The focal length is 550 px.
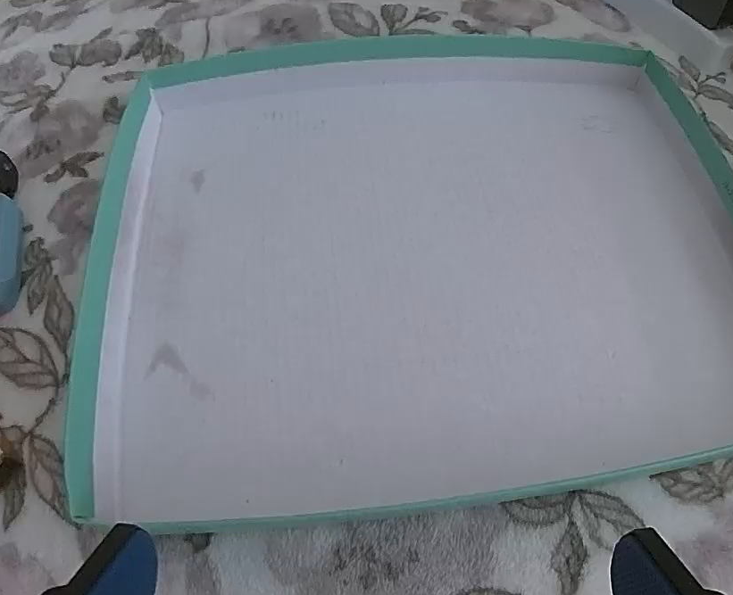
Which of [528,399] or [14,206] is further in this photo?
[14,206]

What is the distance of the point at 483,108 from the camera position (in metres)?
0.274

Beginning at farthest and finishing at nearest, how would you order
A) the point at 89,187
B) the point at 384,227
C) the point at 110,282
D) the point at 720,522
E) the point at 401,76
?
the point at 401,76 → the point at 89,187 → the point at 384,227 → the point at 110,282 → the point at 720,522

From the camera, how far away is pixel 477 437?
18.5cm

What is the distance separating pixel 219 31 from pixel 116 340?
8.80 inches

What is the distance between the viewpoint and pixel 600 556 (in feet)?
0.532

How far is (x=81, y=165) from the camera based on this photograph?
26.8 cm

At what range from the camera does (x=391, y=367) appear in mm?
199

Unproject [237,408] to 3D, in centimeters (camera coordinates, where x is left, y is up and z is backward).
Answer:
(4.7, -3.9, -19.3)

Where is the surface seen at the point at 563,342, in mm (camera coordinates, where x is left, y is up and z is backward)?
(-76, -16, -203)

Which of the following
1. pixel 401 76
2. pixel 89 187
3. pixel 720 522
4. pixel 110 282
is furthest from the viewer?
pixel 401 76

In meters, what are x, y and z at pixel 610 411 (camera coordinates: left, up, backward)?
(-0.091, -0.041, -0.188)

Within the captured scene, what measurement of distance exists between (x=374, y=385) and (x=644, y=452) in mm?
104

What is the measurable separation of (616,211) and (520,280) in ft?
0.221

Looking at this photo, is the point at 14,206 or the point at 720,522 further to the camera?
the point at 14,206

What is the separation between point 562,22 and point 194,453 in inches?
13.73

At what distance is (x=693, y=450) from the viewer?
179 millimetres

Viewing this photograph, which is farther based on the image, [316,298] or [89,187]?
[89,187]

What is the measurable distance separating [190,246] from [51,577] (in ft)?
0.486

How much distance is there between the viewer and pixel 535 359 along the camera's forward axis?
0.656ft

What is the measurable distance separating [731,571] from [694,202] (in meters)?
0.178

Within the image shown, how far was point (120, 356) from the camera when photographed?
0.204m

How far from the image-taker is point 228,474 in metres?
0.180
